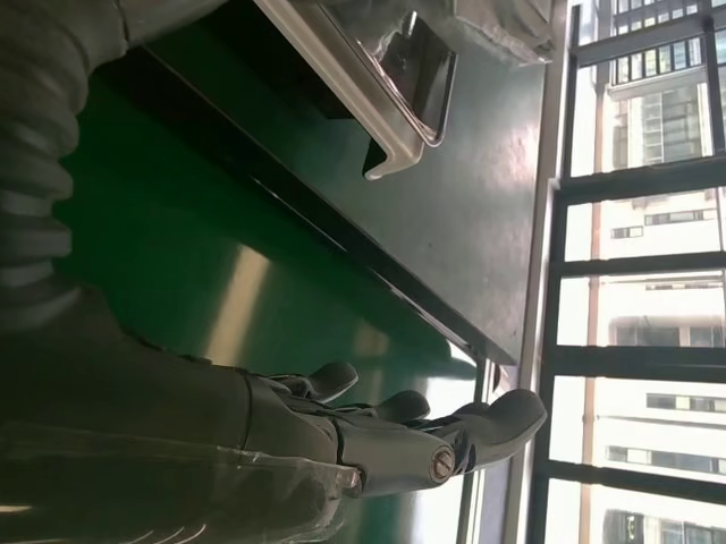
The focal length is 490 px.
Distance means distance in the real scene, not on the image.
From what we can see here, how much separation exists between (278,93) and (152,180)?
99mm

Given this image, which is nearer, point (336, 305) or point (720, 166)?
point (336, 305)

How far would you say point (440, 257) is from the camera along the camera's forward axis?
50.8 cm

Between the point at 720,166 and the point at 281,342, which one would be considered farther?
the point at 720,166

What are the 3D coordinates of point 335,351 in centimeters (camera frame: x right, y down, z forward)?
(-2.4, 7.4, 45.6)

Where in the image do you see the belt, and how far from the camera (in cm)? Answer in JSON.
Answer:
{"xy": [188, 285], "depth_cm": 34.3}

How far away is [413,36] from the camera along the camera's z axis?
0.325 metres

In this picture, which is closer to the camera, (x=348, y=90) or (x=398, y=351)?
(x=348, y=90)

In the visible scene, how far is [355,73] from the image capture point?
28.6cm

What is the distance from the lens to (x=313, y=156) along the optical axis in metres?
0.360

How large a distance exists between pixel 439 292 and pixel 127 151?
1.023ft

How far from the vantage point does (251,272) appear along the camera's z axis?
38.3cm

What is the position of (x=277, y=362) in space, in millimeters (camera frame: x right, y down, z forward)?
(-68, 73, 403)

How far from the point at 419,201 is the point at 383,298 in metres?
0.110

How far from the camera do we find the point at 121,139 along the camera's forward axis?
1.011 ft

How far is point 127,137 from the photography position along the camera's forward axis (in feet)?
1.019

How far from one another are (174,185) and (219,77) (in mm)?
78

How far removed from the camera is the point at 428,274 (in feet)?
1.599

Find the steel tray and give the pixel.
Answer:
[404, 108]
